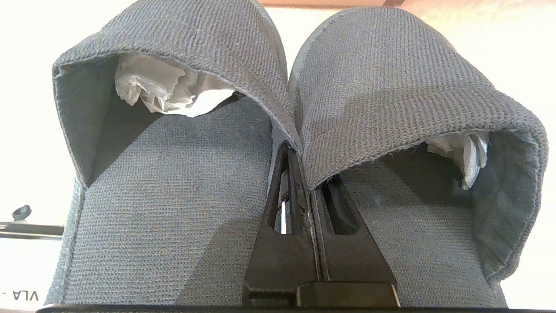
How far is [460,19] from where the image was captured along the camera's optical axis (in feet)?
1.742

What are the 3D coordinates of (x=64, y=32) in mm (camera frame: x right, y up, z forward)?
(-431, 256, 559)

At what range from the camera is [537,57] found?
53.0 centimetres

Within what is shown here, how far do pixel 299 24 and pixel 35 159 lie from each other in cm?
60.5

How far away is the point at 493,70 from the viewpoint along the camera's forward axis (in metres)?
0.535

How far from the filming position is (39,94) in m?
0.569

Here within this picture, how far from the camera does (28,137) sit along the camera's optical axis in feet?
1.886

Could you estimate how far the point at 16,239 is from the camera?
0.329 m

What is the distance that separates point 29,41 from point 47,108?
0.137m

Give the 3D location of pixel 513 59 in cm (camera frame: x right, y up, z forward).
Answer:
(45.2, 19.4, 53.2)

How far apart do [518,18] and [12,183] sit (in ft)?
3.483

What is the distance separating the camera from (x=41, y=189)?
578mm

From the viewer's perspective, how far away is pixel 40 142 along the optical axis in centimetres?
57.5

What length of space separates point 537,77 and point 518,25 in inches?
4.16
